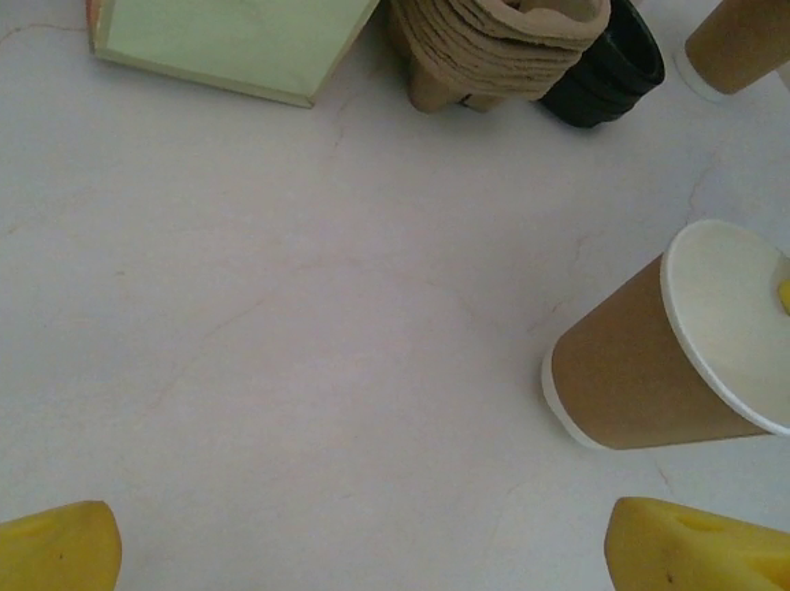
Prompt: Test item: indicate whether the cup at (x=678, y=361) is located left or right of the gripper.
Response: It's right for the cup at (x=678, y=361).

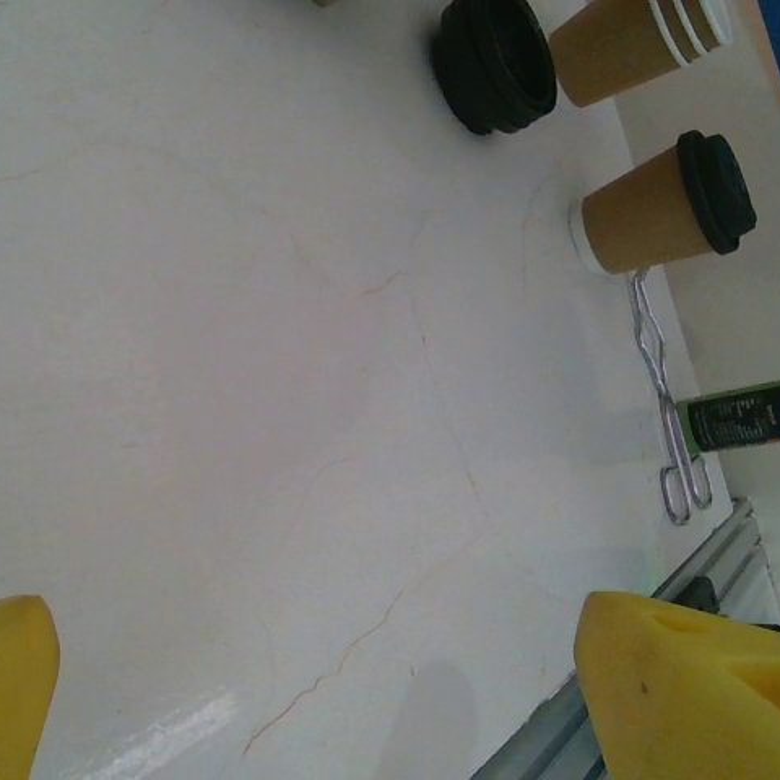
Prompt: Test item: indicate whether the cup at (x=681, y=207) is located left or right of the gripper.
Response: It's right for the cup at (x=681, y=207).

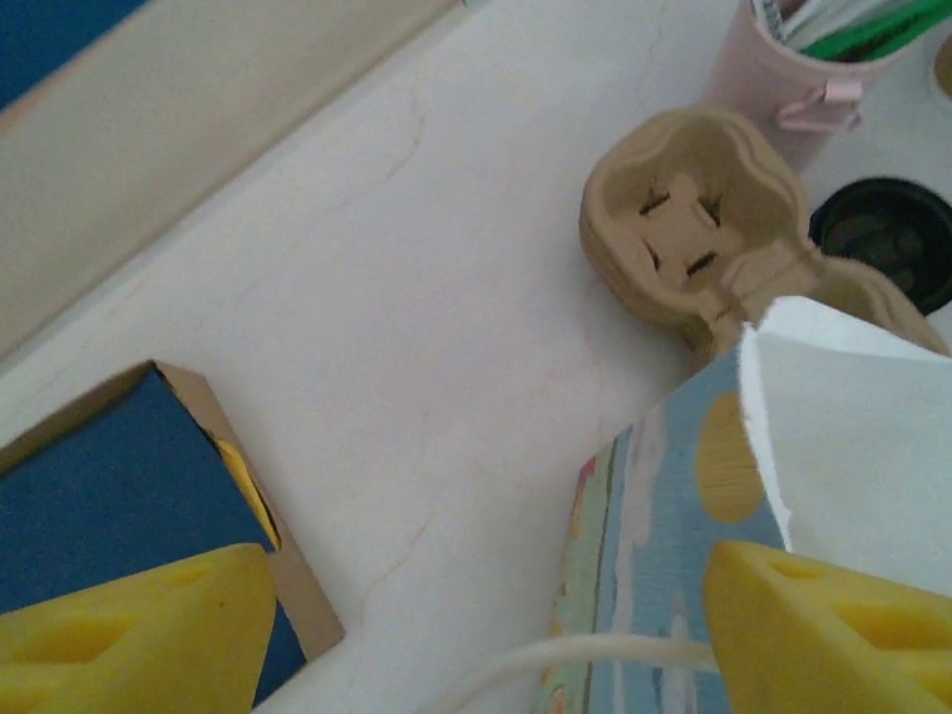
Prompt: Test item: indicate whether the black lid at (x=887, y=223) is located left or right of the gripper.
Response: It's right for the black lid at (x=887, y=223).

